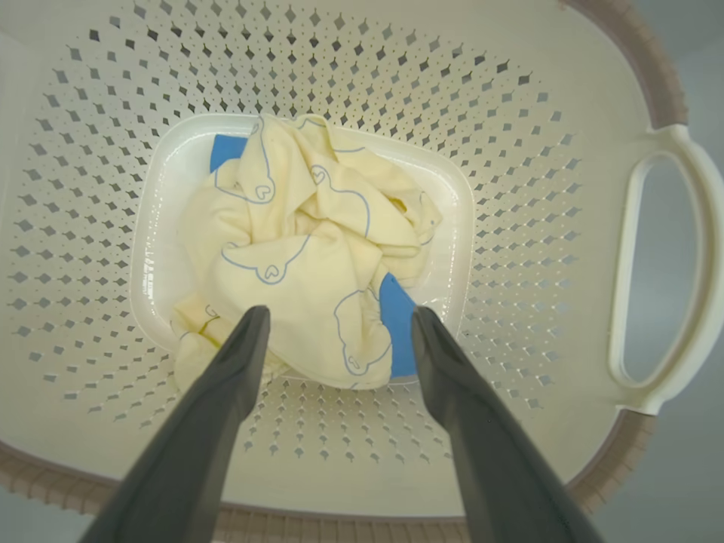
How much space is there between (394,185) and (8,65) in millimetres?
204

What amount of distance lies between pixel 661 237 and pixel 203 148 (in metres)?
0.384

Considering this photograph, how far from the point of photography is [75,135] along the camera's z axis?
0.184 meters

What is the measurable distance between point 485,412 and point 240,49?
0.218 metres

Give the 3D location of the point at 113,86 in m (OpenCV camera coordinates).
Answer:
(-0.138, -0.103, 0.192)

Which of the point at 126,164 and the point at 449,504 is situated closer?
the point at 449,504

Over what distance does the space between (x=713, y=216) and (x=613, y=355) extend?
63 mm

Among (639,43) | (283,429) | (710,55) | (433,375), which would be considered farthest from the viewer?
(710,55)

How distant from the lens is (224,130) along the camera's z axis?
25.5cm

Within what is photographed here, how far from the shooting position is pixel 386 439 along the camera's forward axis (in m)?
0.191

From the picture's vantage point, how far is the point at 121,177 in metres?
0.226

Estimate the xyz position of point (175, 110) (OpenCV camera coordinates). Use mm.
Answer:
(-125, -108, 237)

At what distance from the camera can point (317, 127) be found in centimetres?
24.5

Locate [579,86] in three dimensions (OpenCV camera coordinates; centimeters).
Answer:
(9.9, -8.4, 17.0)

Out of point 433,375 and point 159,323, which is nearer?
point 433,375

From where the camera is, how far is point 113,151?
0.701 feet

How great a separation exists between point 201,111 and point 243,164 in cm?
5.7

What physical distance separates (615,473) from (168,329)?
24.8 cm

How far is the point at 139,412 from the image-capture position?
0.558 feet

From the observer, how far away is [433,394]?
0.089 metres

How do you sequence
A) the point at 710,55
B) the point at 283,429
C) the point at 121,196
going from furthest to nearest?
the point at 710,55
the point at 121,196
the point at 283,429

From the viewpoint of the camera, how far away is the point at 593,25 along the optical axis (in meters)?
0.150

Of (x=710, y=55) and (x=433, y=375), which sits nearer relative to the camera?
(x=433, y=375)
